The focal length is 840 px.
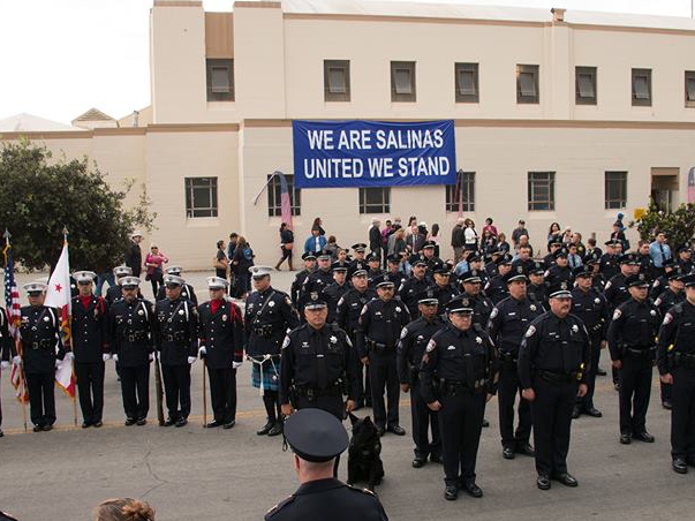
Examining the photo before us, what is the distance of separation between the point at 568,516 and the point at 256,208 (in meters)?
24.5

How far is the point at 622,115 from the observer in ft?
136

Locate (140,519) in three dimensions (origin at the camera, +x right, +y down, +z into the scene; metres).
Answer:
(-0.90, 1.12, 3.64)

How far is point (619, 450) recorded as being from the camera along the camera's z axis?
9935mm

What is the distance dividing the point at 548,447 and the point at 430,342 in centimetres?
166

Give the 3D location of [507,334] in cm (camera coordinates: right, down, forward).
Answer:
(201, 93, 1048)

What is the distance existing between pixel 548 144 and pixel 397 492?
28.2 m

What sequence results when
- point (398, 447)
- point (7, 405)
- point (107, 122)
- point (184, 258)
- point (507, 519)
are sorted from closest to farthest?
point (507, 519), point (398, 447), point (7, 405), point (184, 258), point (107, 122)

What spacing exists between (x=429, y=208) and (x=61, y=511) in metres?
25.8

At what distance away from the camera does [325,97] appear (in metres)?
38.0

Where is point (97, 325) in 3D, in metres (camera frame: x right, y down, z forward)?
(-3.54, 0.92, 11.96)

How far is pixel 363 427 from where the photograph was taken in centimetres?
833

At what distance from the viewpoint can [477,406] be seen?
8.41 metres

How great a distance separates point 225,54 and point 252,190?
8512 millimetres

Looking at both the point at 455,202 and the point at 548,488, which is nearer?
the point at 548,488

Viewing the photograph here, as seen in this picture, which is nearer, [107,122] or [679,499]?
[679,499]

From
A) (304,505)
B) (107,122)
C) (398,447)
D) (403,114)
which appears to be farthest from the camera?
(107,122)

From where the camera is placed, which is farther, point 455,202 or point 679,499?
point 455,202

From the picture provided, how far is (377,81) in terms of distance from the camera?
3834cm

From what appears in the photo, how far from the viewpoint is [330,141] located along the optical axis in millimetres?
30931

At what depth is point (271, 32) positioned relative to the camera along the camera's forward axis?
36858 millimetres

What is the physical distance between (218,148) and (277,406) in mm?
23177

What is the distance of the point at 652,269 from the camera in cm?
1927
